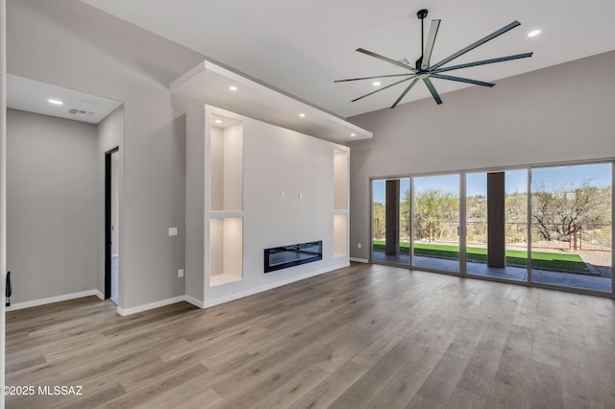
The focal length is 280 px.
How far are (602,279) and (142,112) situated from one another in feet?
25.7

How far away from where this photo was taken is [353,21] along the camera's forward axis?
150 inches

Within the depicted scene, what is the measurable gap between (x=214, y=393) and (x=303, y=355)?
88 centimetres

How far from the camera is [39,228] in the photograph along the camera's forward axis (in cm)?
409

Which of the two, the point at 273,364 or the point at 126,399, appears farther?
the point at 273,364

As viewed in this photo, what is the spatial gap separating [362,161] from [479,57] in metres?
3.41

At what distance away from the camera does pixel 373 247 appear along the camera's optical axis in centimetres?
734

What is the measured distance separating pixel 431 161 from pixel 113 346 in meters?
6.47

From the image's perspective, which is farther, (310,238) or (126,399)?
(310,238)

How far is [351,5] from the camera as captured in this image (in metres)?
3.49

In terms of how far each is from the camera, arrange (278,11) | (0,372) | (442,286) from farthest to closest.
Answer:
1. (442,286)
2. (278,11)
3. (0,372)

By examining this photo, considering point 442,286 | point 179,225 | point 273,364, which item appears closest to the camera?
point 273,364

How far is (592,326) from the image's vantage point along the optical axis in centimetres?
345

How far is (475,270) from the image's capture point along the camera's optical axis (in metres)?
5.95

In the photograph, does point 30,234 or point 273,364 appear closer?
point 273,364

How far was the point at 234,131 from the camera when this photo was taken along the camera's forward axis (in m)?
4.61

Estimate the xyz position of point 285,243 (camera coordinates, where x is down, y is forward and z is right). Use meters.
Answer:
(0.72, 5.21, -0.40)

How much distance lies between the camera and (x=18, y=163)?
155 inches

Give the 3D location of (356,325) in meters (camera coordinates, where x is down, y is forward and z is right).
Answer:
(1.49, 3.42, 0.61)

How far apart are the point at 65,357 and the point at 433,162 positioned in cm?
683

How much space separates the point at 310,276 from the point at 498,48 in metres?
5.11

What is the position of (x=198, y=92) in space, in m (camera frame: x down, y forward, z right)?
(-1.72, 4.29, -1.67)

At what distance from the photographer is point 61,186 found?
14.1 feet
